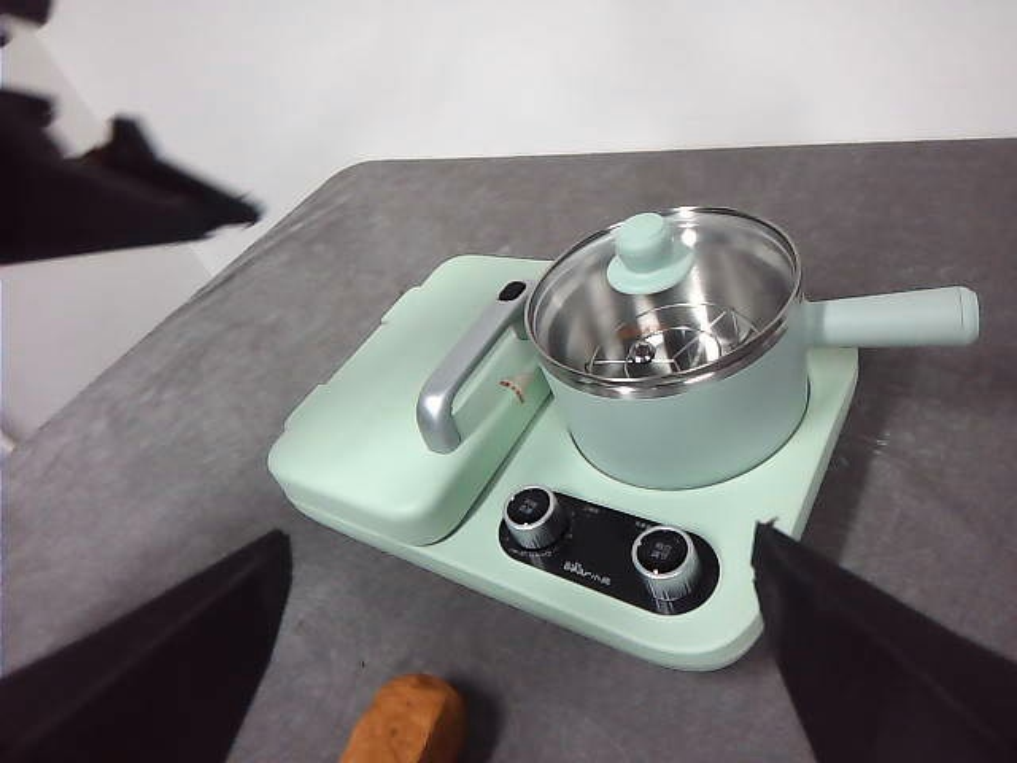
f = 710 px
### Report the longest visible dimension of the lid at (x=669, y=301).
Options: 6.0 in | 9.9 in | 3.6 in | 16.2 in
6.0 in

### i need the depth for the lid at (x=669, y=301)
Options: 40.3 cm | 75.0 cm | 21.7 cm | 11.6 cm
40.3 cm

